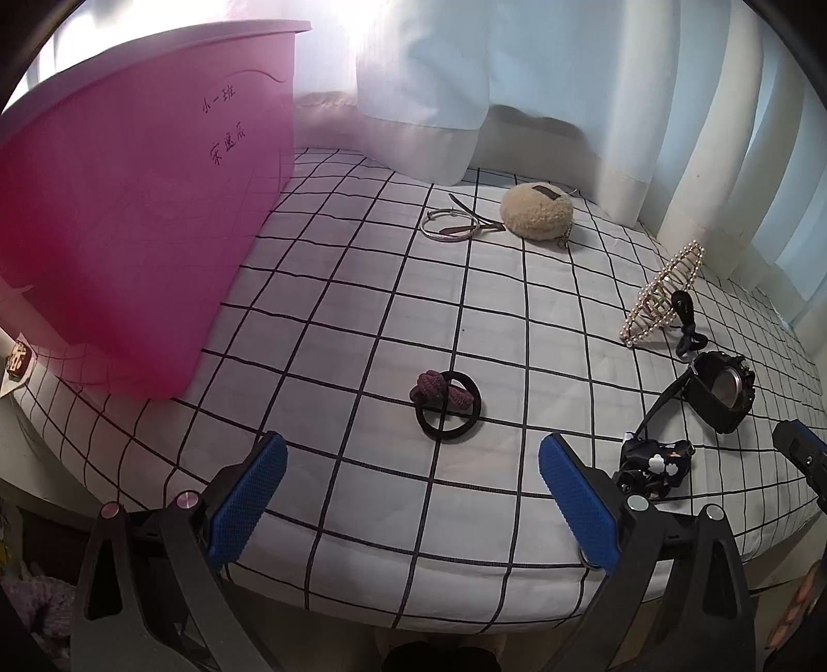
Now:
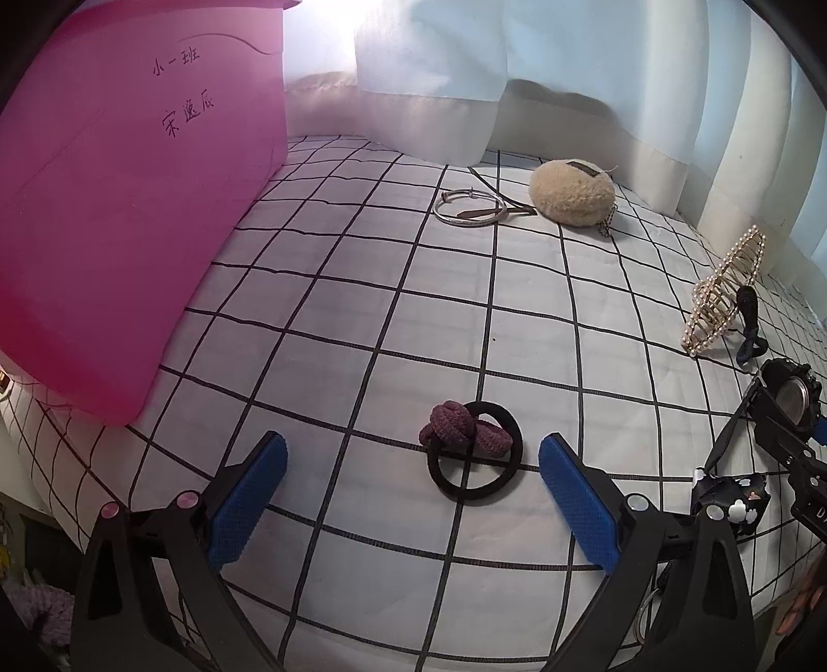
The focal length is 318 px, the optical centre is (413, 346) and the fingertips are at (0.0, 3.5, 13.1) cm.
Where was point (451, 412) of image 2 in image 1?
[431, 377]
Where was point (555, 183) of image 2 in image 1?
[520, 206]
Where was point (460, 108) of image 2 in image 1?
[445, 136]
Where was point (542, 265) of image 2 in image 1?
[505, 274]
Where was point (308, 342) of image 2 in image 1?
[327, 330]
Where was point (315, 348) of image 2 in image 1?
[331, 335]
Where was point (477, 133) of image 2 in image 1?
[459, 157]
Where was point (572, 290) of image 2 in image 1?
[527, 294]
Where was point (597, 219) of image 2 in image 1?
[556, 234]
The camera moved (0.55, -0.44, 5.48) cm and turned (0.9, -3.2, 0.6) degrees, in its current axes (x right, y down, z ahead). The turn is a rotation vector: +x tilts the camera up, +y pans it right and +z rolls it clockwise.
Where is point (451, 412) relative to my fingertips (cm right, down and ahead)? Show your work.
Same point in image 1: (431, 377)
Lens distortion: small
With the camera's turn undone = (431, 377) rotated by (-0.9, 3.2, -0.6) degrees = (449, 382)
Shift in y = 382 - 412 = -30 px
Pixels from centre = 382 - 346 = 36 px
Depth = (focal length · move down - pixels from centre · move ahead) / shift = (318 · (-0.44) - 36 · 5.48) / (-30) = (-139.92 - 197.28) / (-30) = -337.2 / (-30) = 11.2 cm
Right of the camera = (x - centre x) · depth / focal length = (451 - 413) · 11.2 / 318 = 1.3 cm
Down from the camera = (y - centre y) · depth / focal length = (412 - 346) · 11.2 / 318 = 2.3 cm
Offset = (right, down, depth) - fingertips = (1.3, 2.3, 11.2) - (0.0, 3.5, 13.1) = (1.3, -1.2, -1.9) cm
Between the fingers? maybe
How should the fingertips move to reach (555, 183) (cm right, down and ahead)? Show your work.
Same point in image 1: (520, 206)
Lens distortion: too large to triangulate
Estimated depth ≈ 18.3 cm
Right of the camera ≈ 9.8 cm
Down from the camera ≈ -11.3 cm
Offset = (right, down, depth) - fingertips = (9.8, -11.3, 18.3) - (0.0, 3.5, 13.1) = (9.8, -14.8, 5.2) cm
Between the fingers? no
